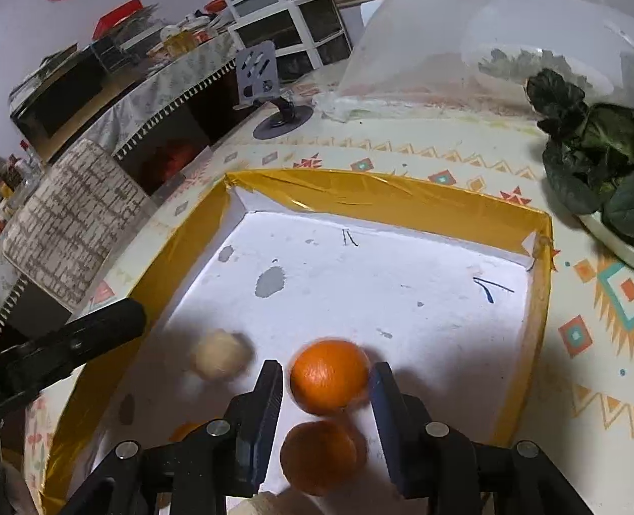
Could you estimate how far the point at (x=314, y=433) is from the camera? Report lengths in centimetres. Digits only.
11.0
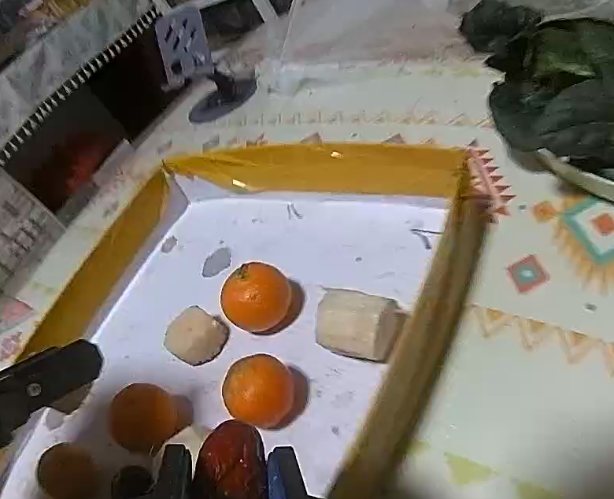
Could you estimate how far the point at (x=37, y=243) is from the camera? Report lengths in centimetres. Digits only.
90.6
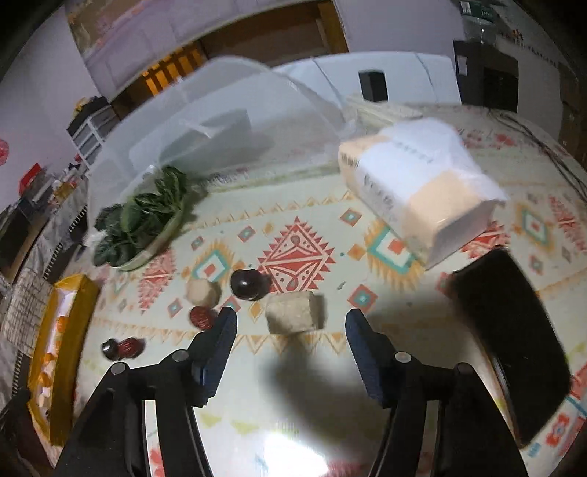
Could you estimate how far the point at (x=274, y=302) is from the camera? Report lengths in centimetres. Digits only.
15.6
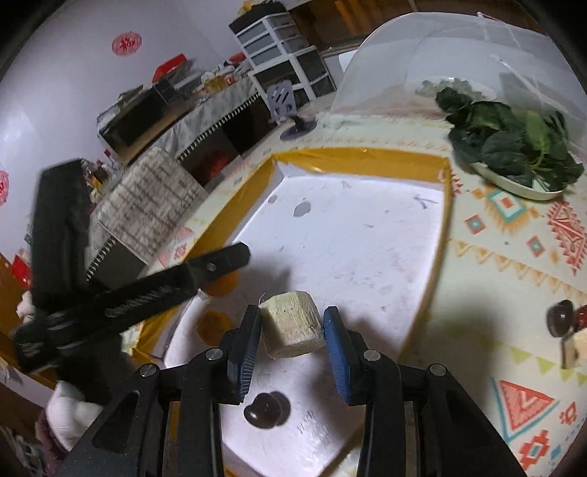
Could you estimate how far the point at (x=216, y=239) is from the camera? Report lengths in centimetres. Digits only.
26.3
